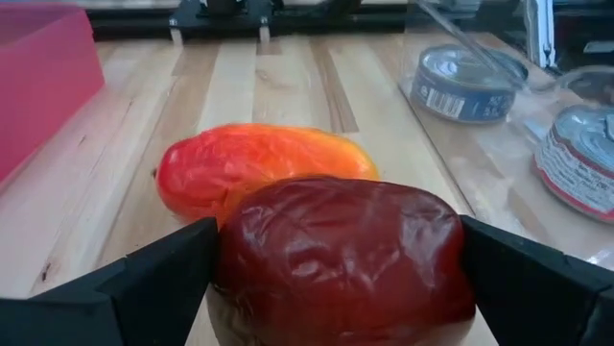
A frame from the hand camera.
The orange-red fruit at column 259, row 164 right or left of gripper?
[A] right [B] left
B
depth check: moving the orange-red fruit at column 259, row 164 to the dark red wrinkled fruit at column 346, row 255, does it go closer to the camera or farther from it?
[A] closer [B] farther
A
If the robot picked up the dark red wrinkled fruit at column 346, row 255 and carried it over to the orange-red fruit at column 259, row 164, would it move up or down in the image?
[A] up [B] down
A
